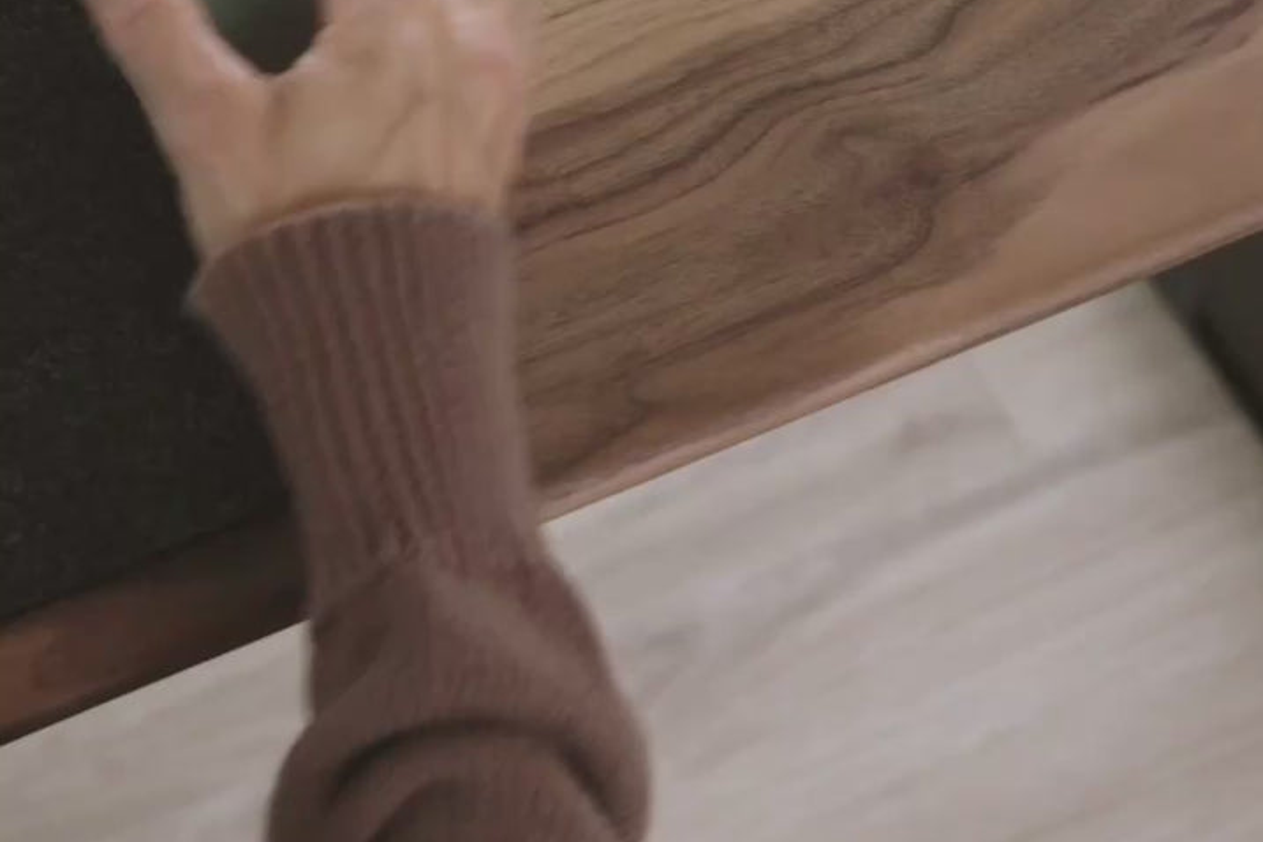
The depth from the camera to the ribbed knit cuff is 1035 mm.
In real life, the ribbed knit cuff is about 88 mm long.
